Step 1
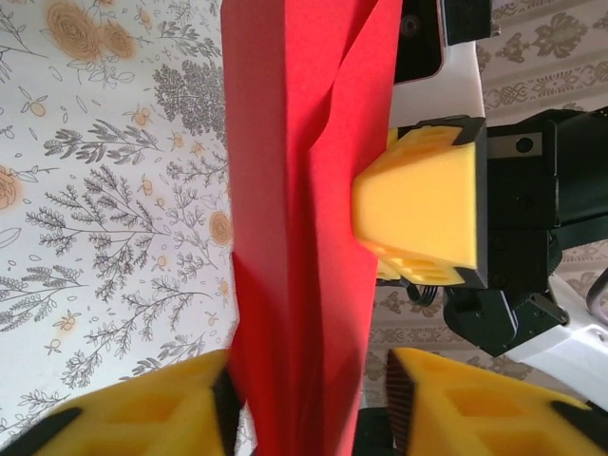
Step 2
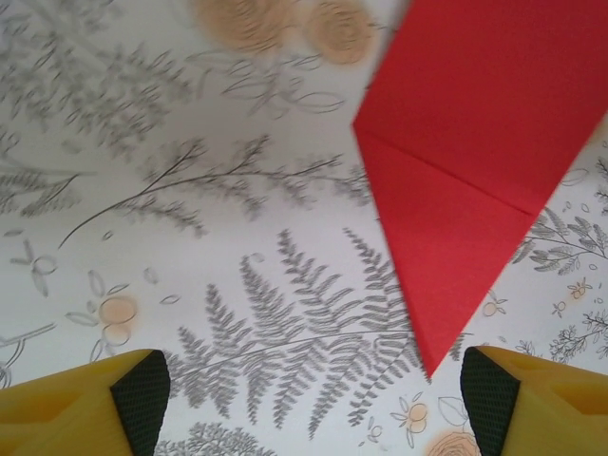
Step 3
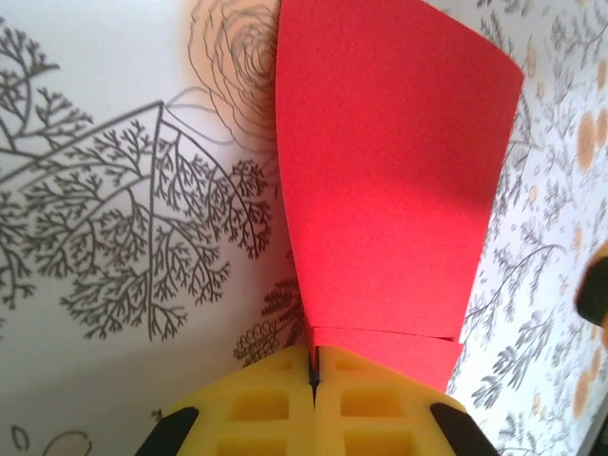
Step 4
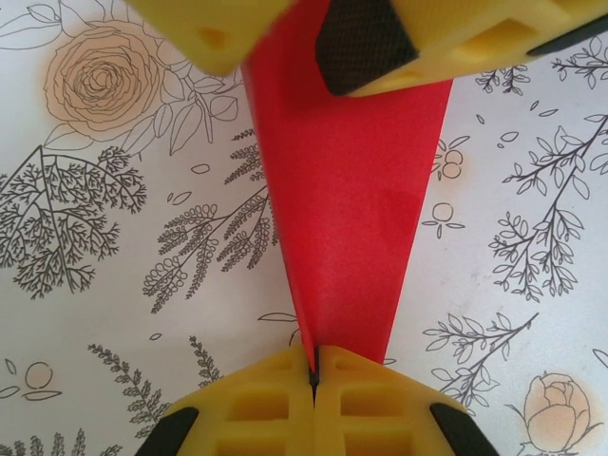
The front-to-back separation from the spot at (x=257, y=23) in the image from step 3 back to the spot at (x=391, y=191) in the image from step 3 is 31 millimetres.
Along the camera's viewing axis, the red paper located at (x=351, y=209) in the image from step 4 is 102 millimetres out.
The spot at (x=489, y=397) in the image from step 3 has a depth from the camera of 185 millimetres.
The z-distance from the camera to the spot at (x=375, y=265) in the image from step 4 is 101 millimetres.
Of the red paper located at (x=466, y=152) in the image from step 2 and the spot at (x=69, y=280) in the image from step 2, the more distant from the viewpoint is the red paper located at (x=466, y=152) in the image from step 2.
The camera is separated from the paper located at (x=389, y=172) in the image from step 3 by 115 millimetres.
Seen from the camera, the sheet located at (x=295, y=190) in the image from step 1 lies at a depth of 73 millimetres.
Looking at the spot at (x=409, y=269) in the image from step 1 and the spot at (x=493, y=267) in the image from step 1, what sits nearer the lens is the spot at (x=409, y=269) in the image from step 1.
